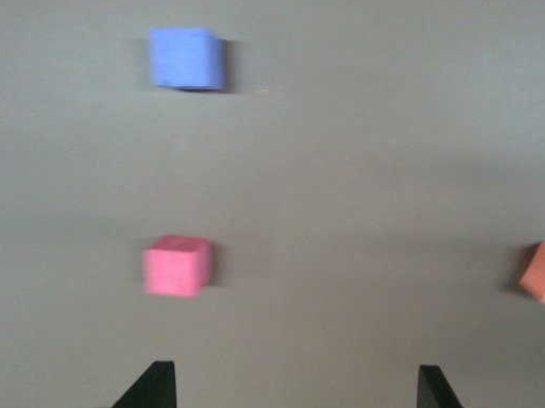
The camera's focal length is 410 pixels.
Input: Cropping in from just one edge, from which edge, bottom or top, would the pinkish-red cube at (176, 259) survive longer than the purple-blue cube at (186, 54)?
A. top
B. bottom
Output: A. top
Input: Would the purple-blue cube at (186, 54) sit on the right once the photo is rotated through 180 degrees?
A. yes
B. no
Output: A. yes
